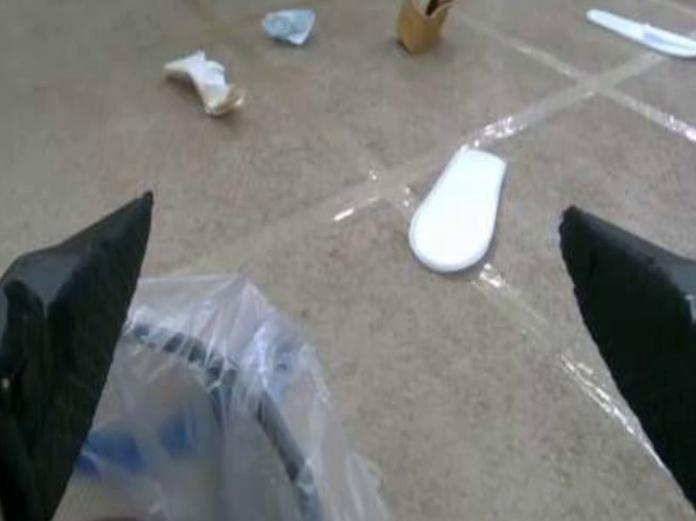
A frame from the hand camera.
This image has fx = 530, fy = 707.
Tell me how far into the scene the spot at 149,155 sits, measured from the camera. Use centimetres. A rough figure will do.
Roughly 88 centimetres.

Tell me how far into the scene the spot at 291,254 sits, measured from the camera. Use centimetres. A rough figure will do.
Roughly 73 centimetres.

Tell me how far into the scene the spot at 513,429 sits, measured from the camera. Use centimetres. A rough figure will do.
Roughly 56 centimetres.

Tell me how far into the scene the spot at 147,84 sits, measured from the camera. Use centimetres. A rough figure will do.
Roughly 106 centimetres.

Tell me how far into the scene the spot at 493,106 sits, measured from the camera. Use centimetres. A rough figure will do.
Roughly 102 centimetres.

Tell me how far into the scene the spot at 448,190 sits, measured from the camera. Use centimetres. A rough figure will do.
Roughly 82 centimetres.

